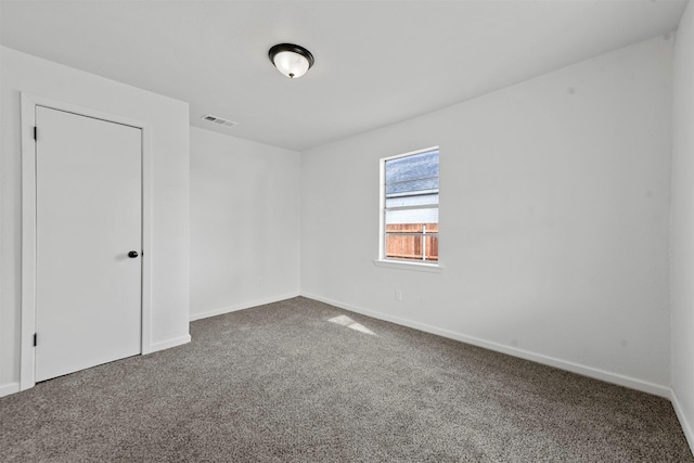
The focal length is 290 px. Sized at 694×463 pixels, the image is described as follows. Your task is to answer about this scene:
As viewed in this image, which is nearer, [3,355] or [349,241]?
[3,355]

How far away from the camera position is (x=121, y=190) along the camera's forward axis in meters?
2.72

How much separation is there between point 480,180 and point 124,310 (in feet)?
12.2

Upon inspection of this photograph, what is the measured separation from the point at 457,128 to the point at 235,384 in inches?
127

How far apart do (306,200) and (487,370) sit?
364cm

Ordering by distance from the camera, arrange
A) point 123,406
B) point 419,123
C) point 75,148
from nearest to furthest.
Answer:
point 123,406, point 75,148, point 419,123

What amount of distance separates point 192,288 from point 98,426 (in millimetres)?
2246

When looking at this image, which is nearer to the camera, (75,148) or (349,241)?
(75,148)

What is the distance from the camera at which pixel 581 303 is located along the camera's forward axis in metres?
2.39

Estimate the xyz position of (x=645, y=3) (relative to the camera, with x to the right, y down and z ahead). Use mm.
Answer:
(1815, -1384, 1771)

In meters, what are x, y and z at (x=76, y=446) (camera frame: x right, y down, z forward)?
(-1.52, 1.21, 1.64)

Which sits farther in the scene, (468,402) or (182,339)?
(182,339)

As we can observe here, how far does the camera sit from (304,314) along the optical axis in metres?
4.05

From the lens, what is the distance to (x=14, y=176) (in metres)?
2.22

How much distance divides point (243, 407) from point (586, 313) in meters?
2.74

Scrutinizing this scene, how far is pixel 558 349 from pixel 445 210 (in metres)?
1.64

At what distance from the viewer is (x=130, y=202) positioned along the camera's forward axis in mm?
2775

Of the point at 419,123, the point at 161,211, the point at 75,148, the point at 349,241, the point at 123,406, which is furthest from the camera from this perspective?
the point at 349,241

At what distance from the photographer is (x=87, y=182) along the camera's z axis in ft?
8.32

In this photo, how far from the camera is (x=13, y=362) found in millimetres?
2205

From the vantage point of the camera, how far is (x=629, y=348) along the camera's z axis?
86.3 inches

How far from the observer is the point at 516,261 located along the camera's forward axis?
2756 millimetres

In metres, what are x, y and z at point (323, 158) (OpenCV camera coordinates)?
(-0.38, -1.19, 4.76)
